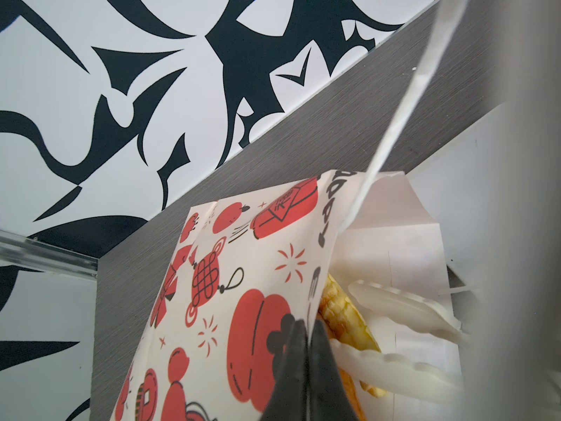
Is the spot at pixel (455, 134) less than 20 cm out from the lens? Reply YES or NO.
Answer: NO
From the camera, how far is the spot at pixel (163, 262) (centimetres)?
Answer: Estimated at 45.2 cm.
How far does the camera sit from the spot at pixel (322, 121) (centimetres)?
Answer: 43.0 cm, roughly.
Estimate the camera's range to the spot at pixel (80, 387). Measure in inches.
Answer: Approximately 18.0 in.
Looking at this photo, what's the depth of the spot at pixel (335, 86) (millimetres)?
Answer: Close to 455 mm.
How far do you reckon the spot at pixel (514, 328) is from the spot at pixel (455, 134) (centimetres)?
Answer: Roughly 23.1 cm in a straight line.
